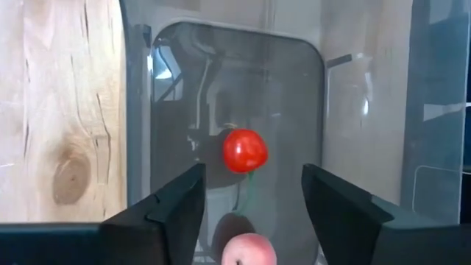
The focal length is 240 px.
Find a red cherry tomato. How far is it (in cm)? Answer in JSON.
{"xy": [246, 150], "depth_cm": 13.6}
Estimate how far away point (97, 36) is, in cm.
13.3
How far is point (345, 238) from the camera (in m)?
0.073
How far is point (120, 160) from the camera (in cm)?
13.9
